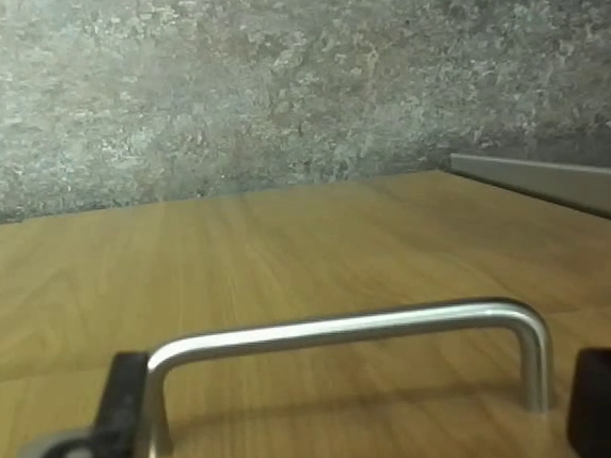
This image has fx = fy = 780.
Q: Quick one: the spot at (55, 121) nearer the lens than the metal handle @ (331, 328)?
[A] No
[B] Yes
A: A
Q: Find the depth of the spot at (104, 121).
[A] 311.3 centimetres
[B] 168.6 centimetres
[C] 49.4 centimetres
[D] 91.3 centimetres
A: D
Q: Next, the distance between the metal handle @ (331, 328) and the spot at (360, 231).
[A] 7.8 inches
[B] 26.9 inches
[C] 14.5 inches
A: C
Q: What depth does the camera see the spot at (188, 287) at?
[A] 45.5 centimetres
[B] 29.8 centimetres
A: A
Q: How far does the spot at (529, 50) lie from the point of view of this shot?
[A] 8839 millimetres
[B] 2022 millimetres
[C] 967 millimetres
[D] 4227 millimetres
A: C
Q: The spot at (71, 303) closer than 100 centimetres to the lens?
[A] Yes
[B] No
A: A
